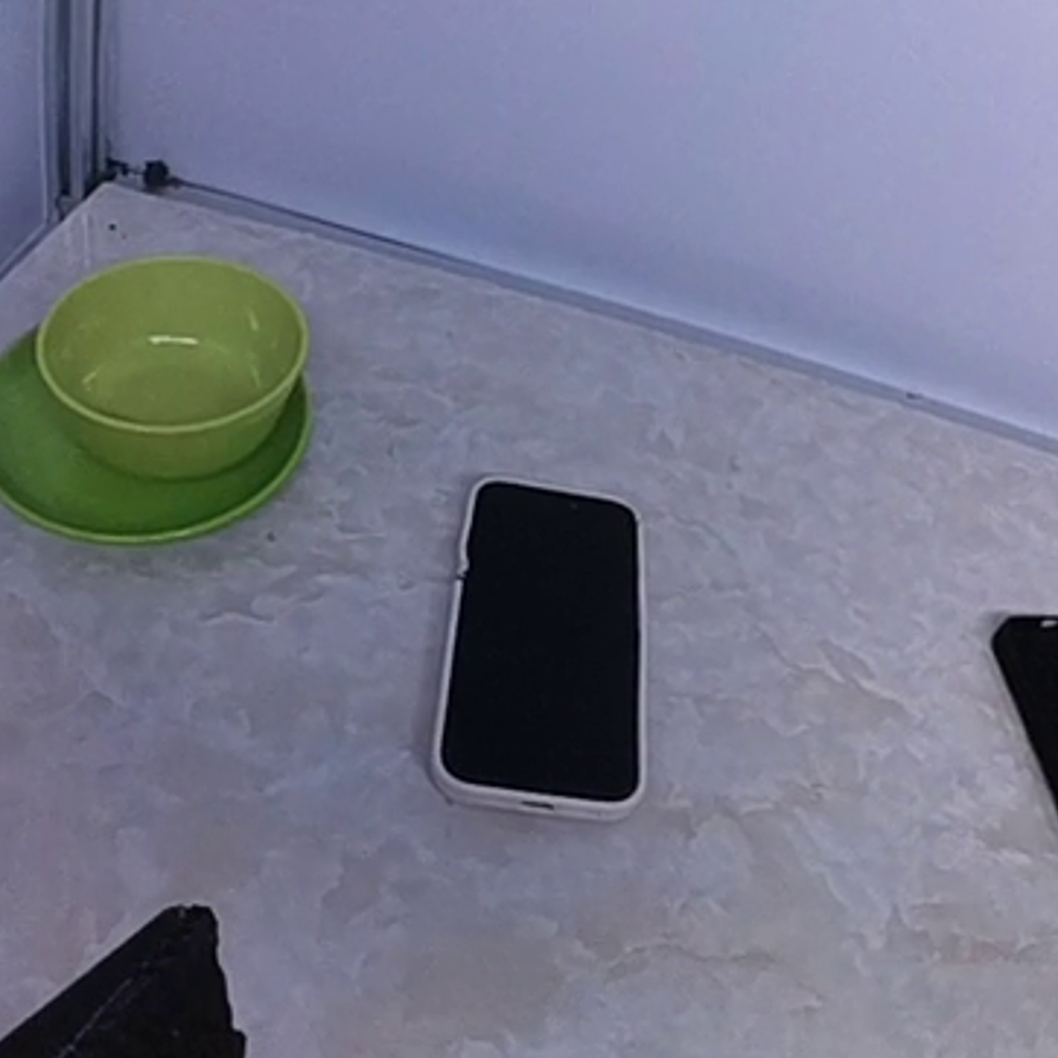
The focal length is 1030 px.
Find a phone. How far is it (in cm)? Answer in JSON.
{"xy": [540, 733], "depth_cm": 35.4}
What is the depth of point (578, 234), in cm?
58.6
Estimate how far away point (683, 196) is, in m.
0.564
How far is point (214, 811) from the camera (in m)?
0.305
